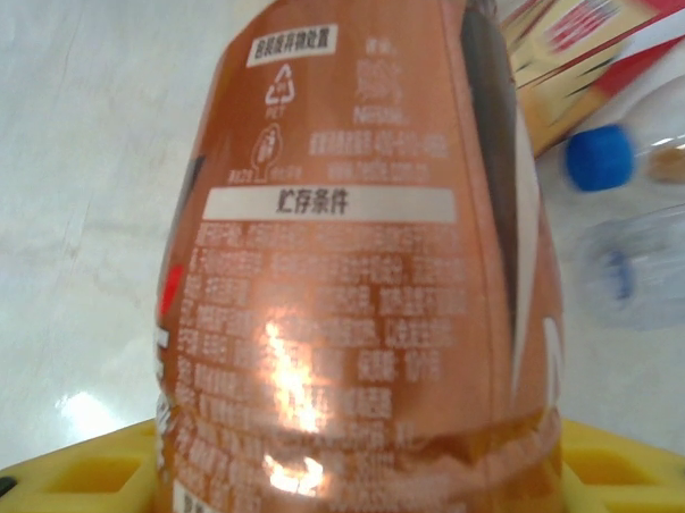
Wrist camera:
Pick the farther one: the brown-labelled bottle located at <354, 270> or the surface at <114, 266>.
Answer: the surface at <114, 266>
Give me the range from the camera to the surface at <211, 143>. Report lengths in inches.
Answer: 2.6 inches
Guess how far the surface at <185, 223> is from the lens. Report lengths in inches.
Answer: 2.5 inches
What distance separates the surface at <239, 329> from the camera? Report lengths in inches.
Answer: 2.1 inches
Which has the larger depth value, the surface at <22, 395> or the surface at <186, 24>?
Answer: the surface at <186, 24>
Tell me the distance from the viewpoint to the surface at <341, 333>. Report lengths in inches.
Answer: 2.0 inches
